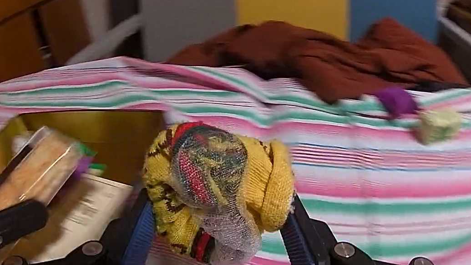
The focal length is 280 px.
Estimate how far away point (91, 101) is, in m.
0.446
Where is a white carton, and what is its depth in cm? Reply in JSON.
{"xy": [91, 203], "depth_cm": 19.5}
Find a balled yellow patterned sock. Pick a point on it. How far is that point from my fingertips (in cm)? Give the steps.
Where the fingertips would meet: pixel (219, 198), depth ≈ 12.9 cm
Balled yellow patterned sock: pixel (218, 184), depth ≈ 9.6 cm
Ahead = object depth − fingertip depth = 9.6 − 12.9 = -3.3 cm
Right of the fingertips ≈ 0.0 cm
Down from the fingertips ≈ -1.5 cm
Distance = √(ahead² + right² + down²) = √((-3.3)² + 0.0² + (-1.5)²) = 3.6 cm
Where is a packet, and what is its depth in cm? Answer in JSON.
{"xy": [36, 171], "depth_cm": 13.8}
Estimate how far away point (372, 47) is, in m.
0.593
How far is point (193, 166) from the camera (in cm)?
9.7
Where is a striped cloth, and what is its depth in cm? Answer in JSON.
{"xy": [400, 189], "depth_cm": 22.8}
